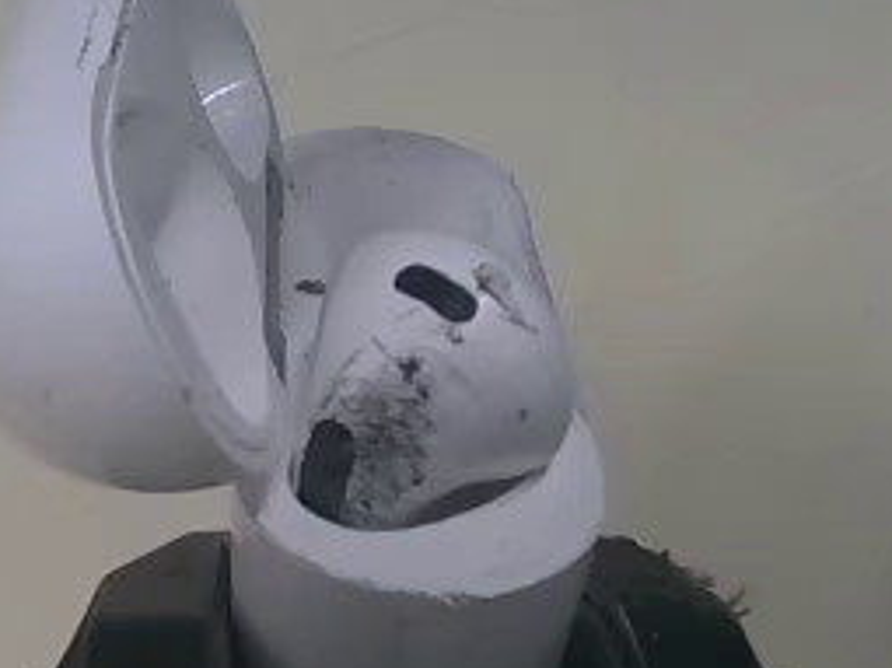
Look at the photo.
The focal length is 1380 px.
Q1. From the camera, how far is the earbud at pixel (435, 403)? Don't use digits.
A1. Seven centimetres.

